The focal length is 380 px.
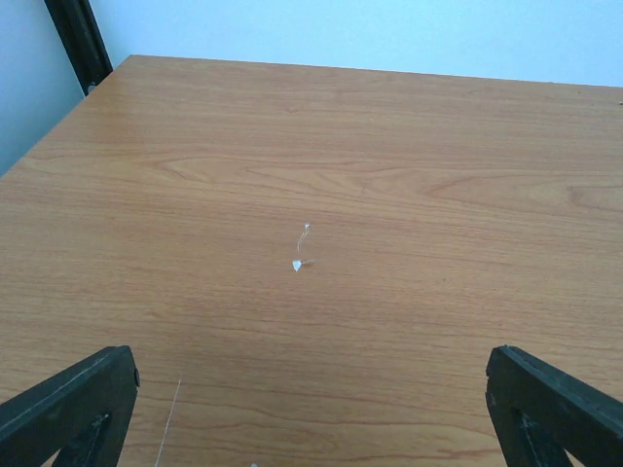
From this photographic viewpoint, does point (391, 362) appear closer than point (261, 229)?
Yes

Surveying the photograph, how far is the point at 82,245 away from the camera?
232 millimetres

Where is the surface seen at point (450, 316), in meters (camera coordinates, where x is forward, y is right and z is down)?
(0.205, 0.077, 0.044)

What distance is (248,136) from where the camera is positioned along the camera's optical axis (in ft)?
1.056

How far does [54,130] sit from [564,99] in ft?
1.593

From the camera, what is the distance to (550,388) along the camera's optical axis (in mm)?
69

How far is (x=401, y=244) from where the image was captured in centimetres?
24.1

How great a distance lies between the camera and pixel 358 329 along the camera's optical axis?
0.650ft

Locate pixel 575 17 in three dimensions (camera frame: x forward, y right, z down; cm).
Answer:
(36.7, 26.1, -21.2)

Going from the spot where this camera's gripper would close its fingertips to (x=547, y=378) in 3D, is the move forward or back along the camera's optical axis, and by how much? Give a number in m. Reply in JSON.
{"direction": "back", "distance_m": 0.023}

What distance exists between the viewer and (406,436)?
0.162 meters

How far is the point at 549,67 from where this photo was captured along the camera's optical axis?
1.324ft

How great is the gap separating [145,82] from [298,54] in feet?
0.539

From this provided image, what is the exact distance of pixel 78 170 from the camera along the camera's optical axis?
28.2 centimetres

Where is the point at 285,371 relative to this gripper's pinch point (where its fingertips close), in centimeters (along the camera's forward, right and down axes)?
(8.6, -1.1, 3.0)

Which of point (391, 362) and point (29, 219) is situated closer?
point (391, 362)

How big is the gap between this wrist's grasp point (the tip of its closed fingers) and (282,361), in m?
0.094

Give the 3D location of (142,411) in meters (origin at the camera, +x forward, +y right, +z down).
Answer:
(0.166, -0.073, 0.077)

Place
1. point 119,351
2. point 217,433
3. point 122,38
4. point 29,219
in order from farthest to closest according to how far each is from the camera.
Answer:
point 122,38 > point 29,219 > point 217,433 > point 119,351

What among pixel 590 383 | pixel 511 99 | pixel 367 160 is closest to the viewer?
pixel 590 383

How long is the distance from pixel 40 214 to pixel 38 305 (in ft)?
0.255

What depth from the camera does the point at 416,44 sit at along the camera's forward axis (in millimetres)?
398

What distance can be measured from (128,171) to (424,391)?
0.248 m

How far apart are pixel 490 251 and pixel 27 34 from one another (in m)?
0.440

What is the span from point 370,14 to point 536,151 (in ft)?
0.690

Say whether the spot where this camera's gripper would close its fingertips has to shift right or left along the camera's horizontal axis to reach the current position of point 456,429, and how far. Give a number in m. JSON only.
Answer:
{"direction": "right", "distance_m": 0.064}

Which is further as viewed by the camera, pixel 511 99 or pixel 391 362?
pixel 511 99
